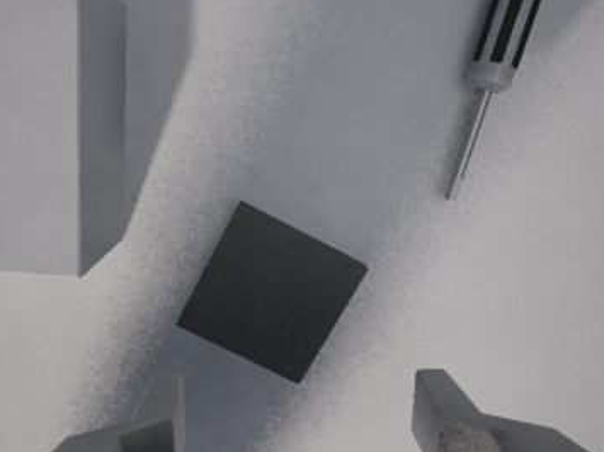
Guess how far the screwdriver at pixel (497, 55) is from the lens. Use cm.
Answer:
The screwdriver at pixel (497, 55) sits about 21.2 cm away.
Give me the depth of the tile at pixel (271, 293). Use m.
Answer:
That's 0.237 m.
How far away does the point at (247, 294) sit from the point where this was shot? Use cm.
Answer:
The camera is 23.6 cm from the point at (247, 294).
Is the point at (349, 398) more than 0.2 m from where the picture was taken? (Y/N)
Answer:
Y
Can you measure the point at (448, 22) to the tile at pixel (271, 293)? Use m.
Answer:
0.141 m or so.
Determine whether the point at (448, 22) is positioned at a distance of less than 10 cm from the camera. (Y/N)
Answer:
N
